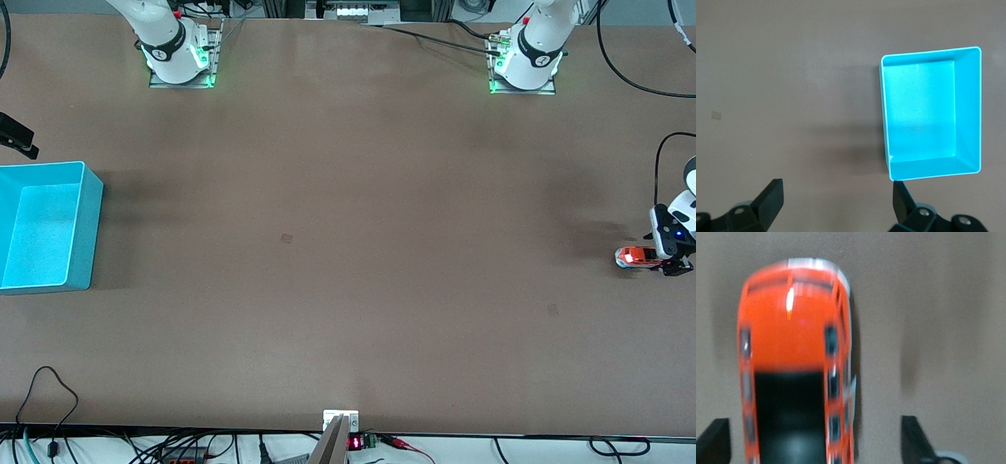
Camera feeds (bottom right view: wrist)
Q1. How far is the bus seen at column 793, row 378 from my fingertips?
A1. 43 mm away.

